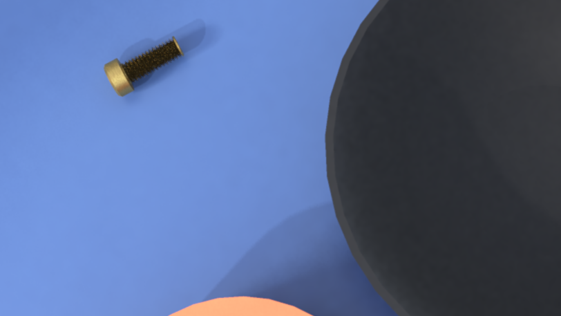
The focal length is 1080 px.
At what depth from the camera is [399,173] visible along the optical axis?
427 mm

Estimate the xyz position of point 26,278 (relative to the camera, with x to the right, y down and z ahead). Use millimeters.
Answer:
(-106, 50, 450)

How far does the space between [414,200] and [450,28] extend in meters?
0.070

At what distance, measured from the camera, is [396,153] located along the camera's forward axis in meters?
0.428

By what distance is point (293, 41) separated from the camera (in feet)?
1.503

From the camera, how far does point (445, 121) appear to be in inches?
17.29

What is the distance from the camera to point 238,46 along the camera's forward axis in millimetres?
460

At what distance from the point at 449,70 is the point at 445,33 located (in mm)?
16

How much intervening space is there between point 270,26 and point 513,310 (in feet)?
0.511

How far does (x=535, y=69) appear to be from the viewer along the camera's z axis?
17.33 inches

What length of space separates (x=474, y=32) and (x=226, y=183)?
11.9cm

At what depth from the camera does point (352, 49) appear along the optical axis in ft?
1.301

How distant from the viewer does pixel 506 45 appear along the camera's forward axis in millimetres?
438

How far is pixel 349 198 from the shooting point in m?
0.397

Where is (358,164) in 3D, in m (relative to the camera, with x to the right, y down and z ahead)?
(0.030, 0.002, 0.410)

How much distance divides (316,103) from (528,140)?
0.290 feet

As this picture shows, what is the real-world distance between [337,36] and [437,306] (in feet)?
0.412

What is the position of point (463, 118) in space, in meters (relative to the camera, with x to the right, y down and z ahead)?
(0.075, -0.016, 0.440)
